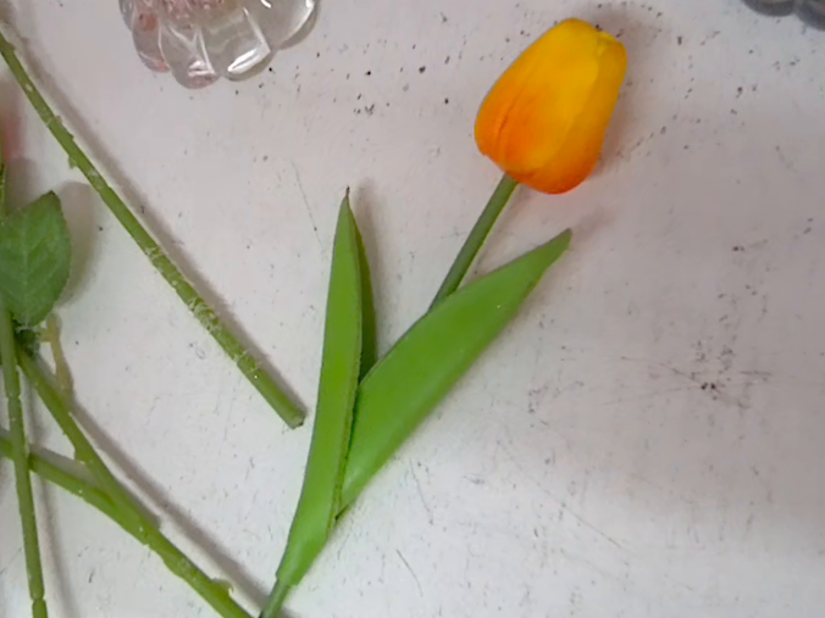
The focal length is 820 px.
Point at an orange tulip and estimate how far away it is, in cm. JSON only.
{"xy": [544, 112], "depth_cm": 22.6}
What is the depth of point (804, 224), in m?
0.218
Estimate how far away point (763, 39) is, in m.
0.234
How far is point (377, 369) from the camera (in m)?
0.243
